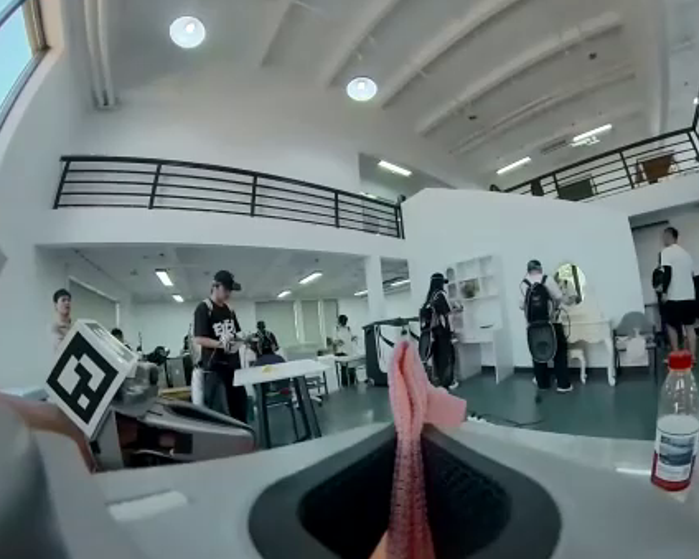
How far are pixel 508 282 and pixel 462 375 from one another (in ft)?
5.25

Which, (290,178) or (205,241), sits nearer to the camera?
(205,241)

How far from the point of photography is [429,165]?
6518mm

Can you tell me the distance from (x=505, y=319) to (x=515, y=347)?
1.528 feet

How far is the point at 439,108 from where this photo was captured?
558.3cm

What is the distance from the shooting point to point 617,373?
5.745 ft

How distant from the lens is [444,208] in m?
4.37

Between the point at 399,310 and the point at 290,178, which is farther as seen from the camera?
the point at 399,310

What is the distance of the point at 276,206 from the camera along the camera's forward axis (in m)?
4.28

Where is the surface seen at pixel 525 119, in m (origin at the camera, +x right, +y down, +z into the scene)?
(4.448, -4.545, 5.114)

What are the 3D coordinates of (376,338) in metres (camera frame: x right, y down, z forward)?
(0.417, 0.955, 3.940)

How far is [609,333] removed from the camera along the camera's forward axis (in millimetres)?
1750

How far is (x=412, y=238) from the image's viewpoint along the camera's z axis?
199.28 inches

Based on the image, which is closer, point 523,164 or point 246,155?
point 246,155

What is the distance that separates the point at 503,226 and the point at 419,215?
1911mm

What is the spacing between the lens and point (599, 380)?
6.045 ft

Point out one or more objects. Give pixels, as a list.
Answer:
- cloth (406, 479)

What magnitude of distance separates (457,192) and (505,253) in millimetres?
1499
